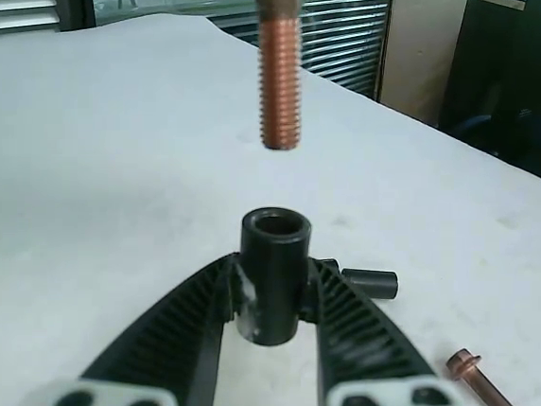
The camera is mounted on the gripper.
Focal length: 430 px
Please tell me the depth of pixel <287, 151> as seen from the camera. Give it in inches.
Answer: Depth: 16.7 in.
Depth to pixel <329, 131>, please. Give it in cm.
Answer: Depth: 46.9 cm.
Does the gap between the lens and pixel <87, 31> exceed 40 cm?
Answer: Yes
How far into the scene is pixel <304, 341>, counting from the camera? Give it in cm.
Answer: Depth: 25.1 cm.
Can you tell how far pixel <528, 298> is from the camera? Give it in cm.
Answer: 29.8 cm from the camera.
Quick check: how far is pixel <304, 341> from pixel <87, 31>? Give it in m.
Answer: I'd say 0.588 m.
